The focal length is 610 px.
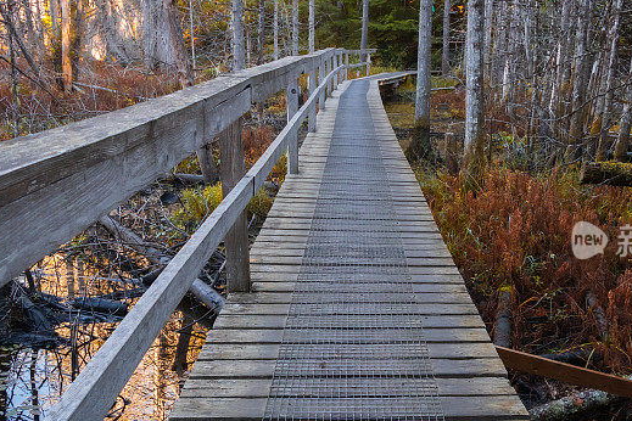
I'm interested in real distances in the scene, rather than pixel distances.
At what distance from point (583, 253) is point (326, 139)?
5949 mm

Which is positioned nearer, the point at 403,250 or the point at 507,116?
the point at 403,250

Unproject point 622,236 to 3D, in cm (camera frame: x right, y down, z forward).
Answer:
(394, 33, 754)

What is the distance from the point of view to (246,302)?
437 centimetres

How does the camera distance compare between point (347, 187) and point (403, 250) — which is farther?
point (347, 187)

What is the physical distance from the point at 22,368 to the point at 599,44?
14.4 metres

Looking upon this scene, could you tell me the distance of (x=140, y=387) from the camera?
5862 millimetres

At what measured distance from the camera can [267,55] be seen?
2872cm

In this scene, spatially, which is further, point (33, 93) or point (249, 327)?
point (33, 93)

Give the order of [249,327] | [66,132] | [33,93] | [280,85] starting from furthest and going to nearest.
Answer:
[33,93], [280,85], [249,327], [66,132]

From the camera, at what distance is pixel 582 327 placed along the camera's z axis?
5977 millimetres

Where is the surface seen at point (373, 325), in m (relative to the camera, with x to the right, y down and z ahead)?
(0.38, 0.76, 3.95)

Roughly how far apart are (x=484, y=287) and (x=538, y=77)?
25.1 feet

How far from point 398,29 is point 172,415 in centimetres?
3593

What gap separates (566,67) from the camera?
59.4 ft

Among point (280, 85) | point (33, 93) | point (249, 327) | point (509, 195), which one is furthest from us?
point (33, 93)

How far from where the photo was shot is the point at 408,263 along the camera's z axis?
519cm

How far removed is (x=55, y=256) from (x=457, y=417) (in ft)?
24.4

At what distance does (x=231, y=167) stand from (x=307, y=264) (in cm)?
130

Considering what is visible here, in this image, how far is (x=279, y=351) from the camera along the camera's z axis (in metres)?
3.63

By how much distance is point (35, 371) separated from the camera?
238 inches

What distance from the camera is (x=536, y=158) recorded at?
11.1m

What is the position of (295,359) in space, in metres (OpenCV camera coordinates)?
(-0.12, 0.87, 3.52)
